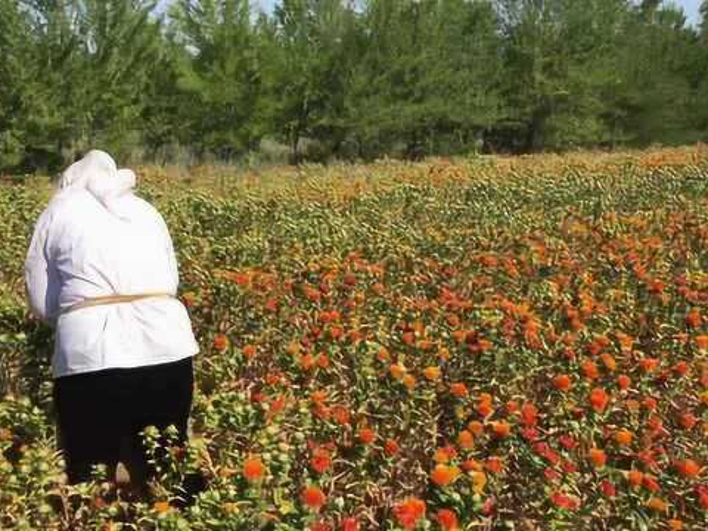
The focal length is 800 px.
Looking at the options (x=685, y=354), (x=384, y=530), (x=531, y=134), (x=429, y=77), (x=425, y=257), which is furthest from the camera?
(x=531, y=134)

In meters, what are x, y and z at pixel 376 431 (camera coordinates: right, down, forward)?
(0.09, 0.63, 3.07)

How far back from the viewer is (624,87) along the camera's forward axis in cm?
3614

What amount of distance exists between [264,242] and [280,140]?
19763 millimetres

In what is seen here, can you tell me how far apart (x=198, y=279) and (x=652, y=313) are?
8.90ft

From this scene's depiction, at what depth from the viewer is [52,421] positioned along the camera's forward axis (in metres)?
3.28

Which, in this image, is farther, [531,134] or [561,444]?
[531,134]

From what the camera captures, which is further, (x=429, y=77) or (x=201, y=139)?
(x=429, y=77)

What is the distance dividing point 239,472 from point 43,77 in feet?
60.2

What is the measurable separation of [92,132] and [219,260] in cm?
1556

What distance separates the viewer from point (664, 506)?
2.33 meters

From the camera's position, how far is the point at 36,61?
60.1ft

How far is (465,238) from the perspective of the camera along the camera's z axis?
6.36 metres

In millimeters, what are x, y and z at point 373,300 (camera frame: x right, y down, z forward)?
(109, 192, 4474)

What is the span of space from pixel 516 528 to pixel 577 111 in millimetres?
33569

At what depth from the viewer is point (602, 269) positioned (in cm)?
540

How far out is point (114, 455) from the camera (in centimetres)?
300

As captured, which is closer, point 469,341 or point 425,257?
point 469,341

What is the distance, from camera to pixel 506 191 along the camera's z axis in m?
10.7

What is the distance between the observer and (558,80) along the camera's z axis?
108 feet

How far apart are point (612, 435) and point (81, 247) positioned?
197 cm

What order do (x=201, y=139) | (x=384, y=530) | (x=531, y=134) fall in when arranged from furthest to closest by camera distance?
(x=531, y=134) > (x=201, y=139) > (x=384, y=530)

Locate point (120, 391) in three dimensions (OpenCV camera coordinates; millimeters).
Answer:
(-863, 466, 2926)
